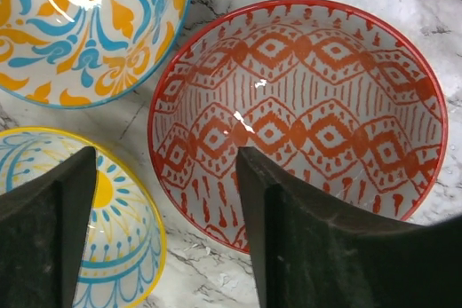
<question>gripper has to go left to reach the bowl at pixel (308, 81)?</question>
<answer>No</answer>
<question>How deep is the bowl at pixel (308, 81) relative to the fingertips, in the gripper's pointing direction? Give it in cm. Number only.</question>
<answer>4.1</answer>
